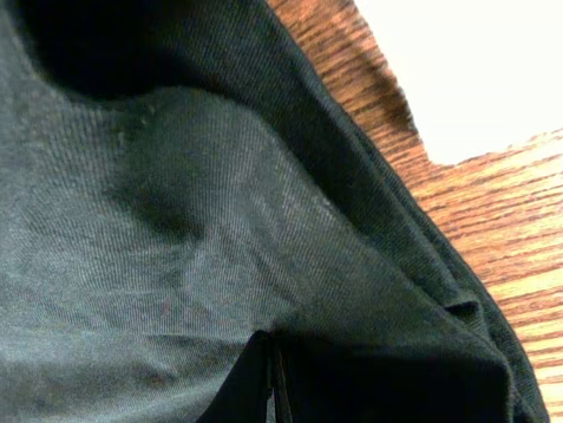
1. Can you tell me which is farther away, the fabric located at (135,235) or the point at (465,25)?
The fabric located at (135,235)
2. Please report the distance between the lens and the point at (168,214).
79 millimetres
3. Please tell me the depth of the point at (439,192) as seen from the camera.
66 millimetres
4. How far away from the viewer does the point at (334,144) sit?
65 millimetres
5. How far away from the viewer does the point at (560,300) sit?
71 millimetres
